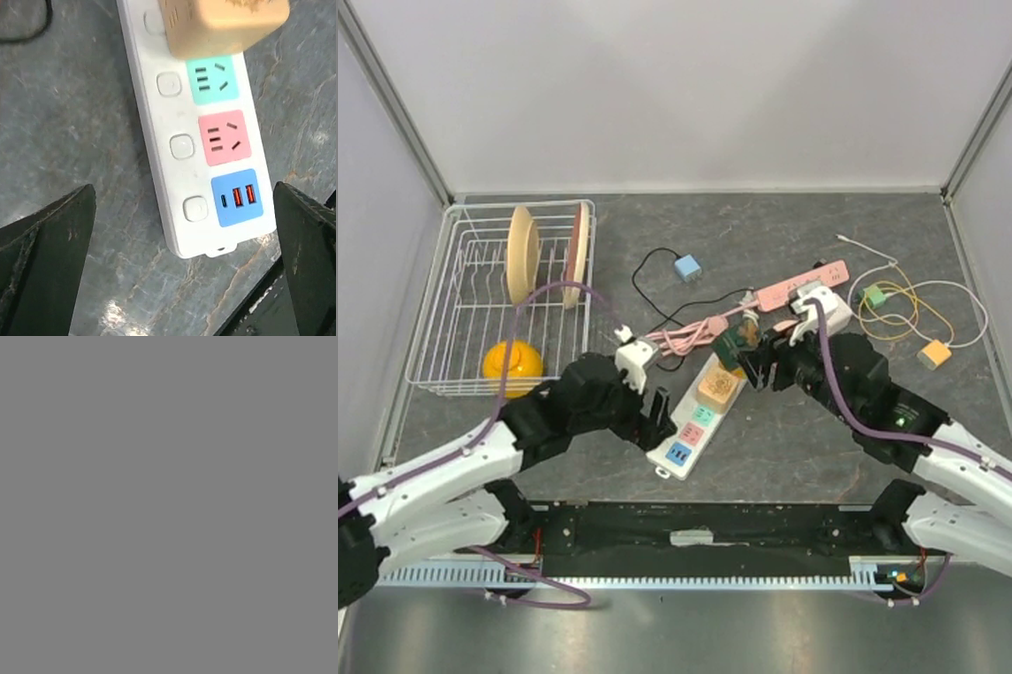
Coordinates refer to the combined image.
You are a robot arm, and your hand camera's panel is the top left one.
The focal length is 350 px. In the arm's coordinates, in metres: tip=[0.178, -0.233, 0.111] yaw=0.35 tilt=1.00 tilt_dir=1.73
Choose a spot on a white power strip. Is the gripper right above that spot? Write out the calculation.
White power strip: pixel (181, 148)
Where the gripper would land: (145, 189)
Gap right in the picture ≈ 0.019 m
Gap up in the picture ≈ 0.027 m
Picture right, in the arm's axes = (cos(yaw), sin(yaw)) = (cos(0.35), sin(0.35)) = (0.939, 0.343)
Picture up, in the arm's axes = (-sin(yaw), cos(yaw)) = (-0.343, 0.939)
Move = gap right × picture right + gap up × picture up = 0.019 × (0.939, 0.343) + 0.027 × (-0.343, 0.939) = (0.009, 0.032) m
Target = tip + move = (0.178, -0.233) + (0.009, 0.032) = (0.187, -0.201) m
Length of the move = √(0.009² + 0.032²) = 0.033 m
Lined up (within 0.02 m)? 0.033 ≥ 0.02, so no
